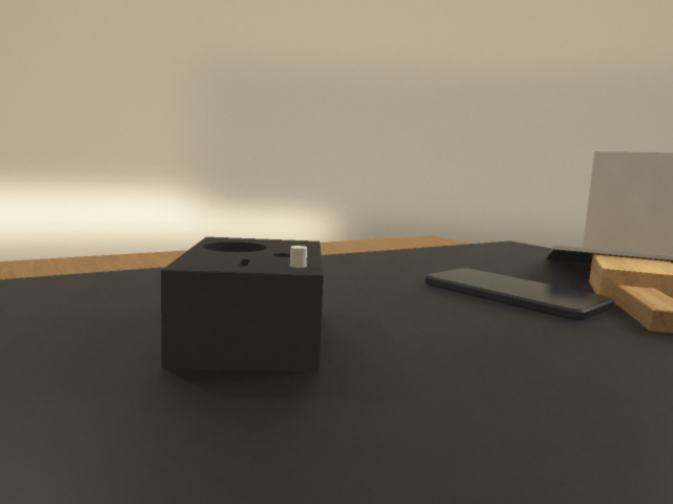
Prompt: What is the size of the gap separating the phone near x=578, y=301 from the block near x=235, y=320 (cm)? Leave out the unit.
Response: 13.9

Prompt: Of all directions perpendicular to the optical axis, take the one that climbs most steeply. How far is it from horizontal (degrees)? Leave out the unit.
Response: 80

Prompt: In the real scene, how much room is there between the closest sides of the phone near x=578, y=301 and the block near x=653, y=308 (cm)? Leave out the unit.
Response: 0.6

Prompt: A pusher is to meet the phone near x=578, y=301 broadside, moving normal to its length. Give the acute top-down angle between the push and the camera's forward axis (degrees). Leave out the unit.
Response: 47

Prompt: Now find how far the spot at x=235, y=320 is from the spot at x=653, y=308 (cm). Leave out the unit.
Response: 29.4

